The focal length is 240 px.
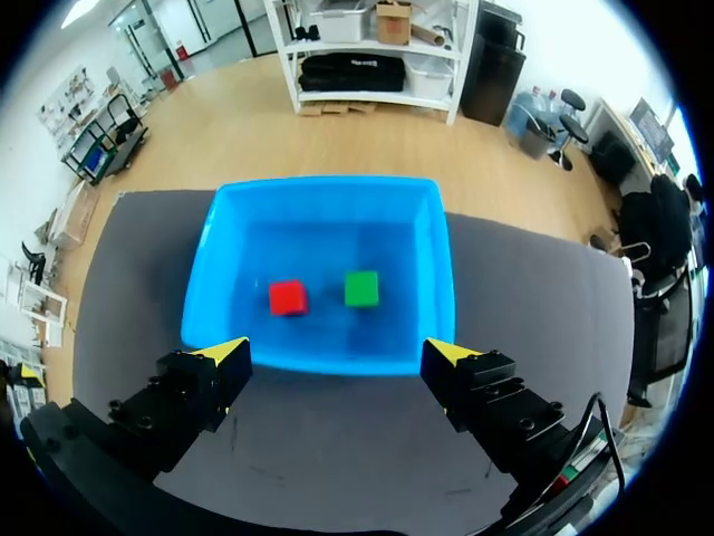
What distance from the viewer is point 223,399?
0.225 feet

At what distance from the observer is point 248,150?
135.6 cm

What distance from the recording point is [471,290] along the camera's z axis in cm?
23.4

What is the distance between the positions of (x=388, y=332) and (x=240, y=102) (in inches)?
89.65

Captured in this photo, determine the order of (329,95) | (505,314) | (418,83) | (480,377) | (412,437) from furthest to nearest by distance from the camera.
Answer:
(329,95) > (418,83) > (505,314) > (412,437) > (480,377)

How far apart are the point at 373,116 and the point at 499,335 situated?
1.57m

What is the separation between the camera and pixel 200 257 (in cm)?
21.2

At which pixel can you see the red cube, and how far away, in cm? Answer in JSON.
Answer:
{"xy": [288, 297], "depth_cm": 21.8}

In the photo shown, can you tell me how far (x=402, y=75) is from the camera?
3.777ft

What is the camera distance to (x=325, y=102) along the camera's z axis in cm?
142.0

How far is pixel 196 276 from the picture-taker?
207 millimetres

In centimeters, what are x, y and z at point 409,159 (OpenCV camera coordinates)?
(36.7, -57.4, 121.3)

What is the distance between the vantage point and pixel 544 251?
23.9 cm

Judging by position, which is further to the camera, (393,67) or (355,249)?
(393,67)

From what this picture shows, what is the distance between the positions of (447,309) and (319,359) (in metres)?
0.13

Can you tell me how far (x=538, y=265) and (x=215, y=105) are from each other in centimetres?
259.1

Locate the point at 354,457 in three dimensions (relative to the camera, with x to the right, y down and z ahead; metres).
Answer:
(0.010, 0.203, 0.182)
